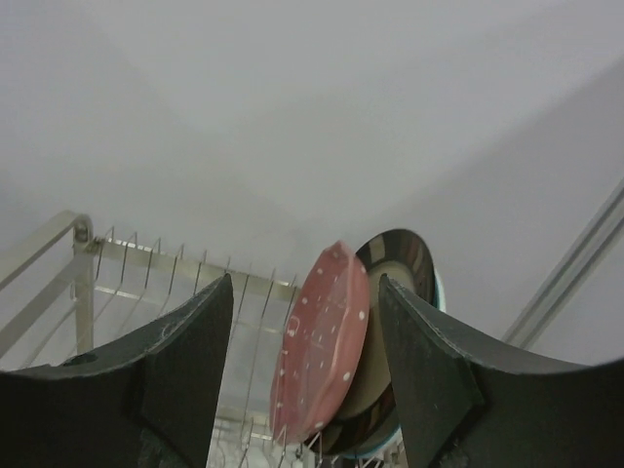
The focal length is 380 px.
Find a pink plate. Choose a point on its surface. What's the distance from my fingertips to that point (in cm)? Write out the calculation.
Where the fingertips would meet: pixel (305, 288), depth ≈ 14.9 cm
Pink plate: pixel (306, 409), depth ≈ 30.5 cm
Forward = object depth - fingertip depth = 30.5 - 14.9 = 15.6 cm
Right of the fingertips ≈ -0.1 cm
Down from the fingertips ≈ 11.9 cm
Distance = √(forward² + right² + down²) = √(15.6² + (-0.1)² + 11.9²) = 19.6 cm
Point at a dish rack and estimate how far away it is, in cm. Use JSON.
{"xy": [92, 299], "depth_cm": 50.9}
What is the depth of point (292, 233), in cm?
52.6
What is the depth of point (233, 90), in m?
0.431
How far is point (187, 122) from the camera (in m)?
0.449
